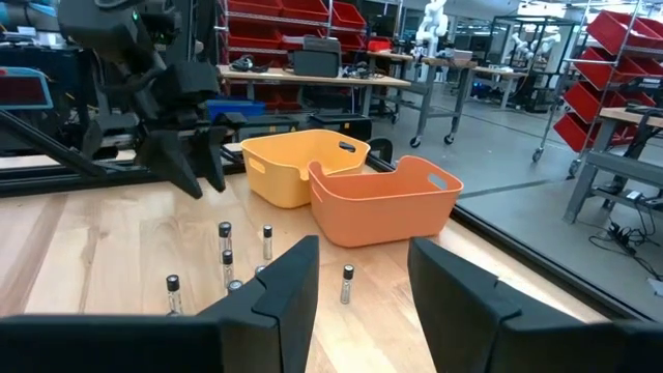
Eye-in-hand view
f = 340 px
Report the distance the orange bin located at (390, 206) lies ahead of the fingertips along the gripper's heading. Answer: 0.296 metres
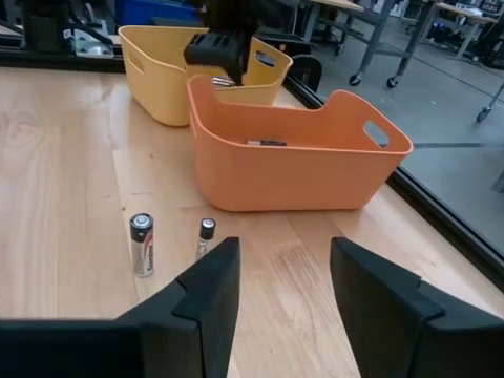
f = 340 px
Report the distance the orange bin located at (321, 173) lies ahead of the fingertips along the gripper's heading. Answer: 0.181 metres
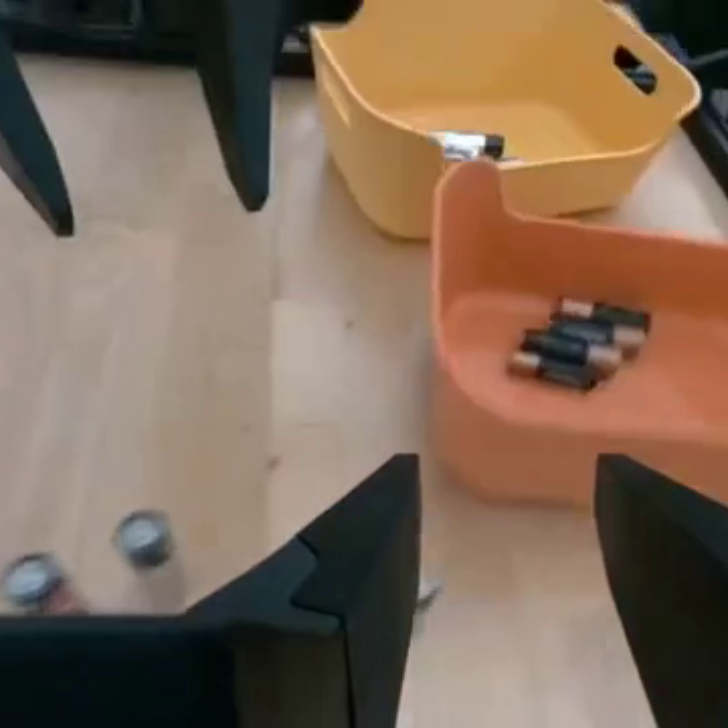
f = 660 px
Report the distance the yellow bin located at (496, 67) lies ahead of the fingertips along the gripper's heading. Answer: 0.389 metres
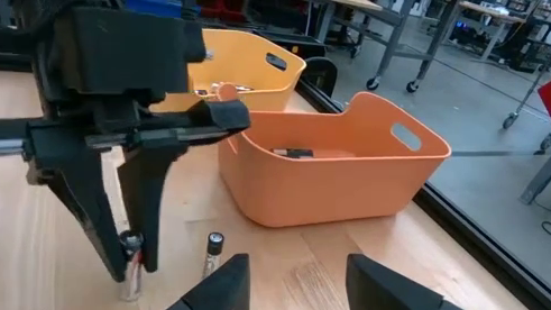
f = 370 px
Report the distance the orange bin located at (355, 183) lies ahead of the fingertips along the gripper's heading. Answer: 0.183 metres
